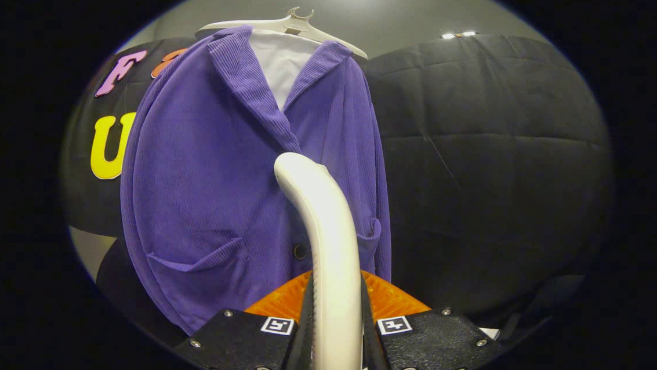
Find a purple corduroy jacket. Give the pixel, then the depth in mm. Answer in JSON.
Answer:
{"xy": [209, 182], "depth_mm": 166}

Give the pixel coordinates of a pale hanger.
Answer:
(290, 25)

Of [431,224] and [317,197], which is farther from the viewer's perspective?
[431,224]

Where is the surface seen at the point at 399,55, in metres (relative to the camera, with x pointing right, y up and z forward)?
(0.338, 0.733, 0.673)

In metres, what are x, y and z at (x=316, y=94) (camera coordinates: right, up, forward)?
(-0.016, 0.137, 0.225)

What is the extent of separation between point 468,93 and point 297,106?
629 millimetres

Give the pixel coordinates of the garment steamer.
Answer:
(328, 246)

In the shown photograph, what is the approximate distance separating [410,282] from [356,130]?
702 millimetres

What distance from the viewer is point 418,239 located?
0.613 m

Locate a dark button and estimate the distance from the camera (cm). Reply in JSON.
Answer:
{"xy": [300, 251], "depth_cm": 20.2}

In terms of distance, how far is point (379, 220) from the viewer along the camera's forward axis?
0.300 meters

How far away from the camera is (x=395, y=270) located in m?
0.674

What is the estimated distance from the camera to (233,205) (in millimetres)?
178

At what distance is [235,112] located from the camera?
0.567 feet

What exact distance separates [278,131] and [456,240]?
24.76 inches

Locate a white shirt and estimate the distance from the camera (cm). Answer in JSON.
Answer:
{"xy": [280, 64], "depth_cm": 21.5}

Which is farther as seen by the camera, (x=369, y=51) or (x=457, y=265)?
(x=369, y=51)

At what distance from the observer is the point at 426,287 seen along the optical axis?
1.826 ft

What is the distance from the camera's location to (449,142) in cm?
53.2

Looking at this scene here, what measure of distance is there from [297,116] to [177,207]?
0.180 m

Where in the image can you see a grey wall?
[377,8]

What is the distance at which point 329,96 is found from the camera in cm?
23.7

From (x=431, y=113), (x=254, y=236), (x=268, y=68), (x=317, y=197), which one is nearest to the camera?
(x=317, y=197)
